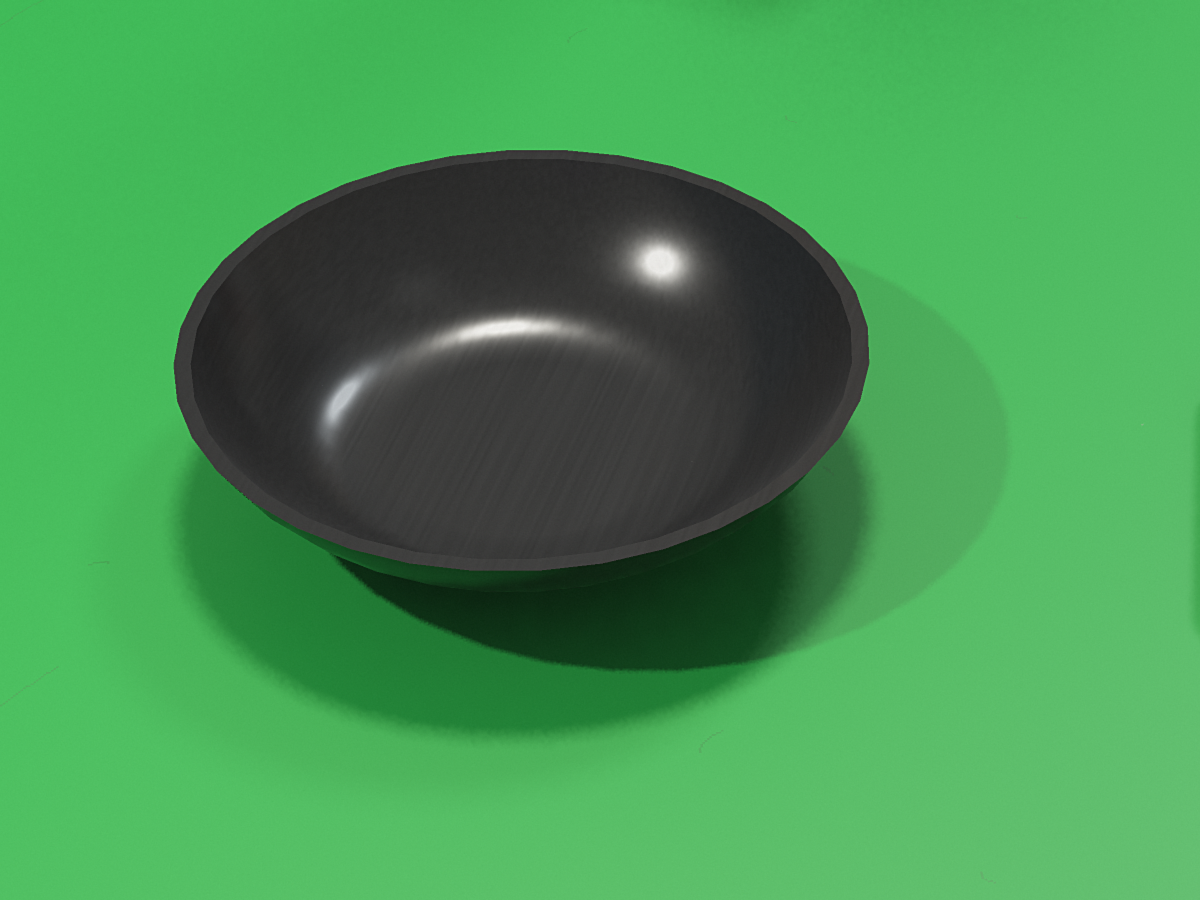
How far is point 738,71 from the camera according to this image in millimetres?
795

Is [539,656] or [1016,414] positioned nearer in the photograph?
[539,656]

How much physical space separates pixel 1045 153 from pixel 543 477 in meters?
0.142

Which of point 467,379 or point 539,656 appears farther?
point 467,379

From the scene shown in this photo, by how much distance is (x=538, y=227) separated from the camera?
0.726 metres

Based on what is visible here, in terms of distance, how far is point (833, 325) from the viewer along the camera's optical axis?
689 millimetres

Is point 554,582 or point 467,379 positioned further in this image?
point 467,379

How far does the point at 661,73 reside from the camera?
79.5cm

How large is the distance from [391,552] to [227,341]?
73 millimetres

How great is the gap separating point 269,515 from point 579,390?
7.9cm

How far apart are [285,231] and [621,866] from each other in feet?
0.501

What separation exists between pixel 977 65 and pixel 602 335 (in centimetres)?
12.2

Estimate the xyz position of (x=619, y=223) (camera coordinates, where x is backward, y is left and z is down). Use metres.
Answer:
(-0.724, -0.004, -0.042)

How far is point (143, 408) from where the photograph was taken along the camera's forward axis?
2.338ft

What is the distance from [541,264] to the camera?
2.380 ft

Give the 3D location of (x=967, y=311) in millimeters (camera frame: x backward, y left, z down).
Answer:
(-730, -68, -26)

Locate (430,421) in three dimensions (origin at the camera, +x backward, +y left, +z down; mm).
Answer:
(-701, 30, -5)

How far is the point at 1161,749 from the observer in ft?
2.087

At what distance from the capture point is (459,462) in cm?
69.2

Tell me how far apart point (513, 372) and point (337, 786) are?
10.7 cm

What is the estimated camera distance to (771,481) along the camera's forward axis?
0.668 m
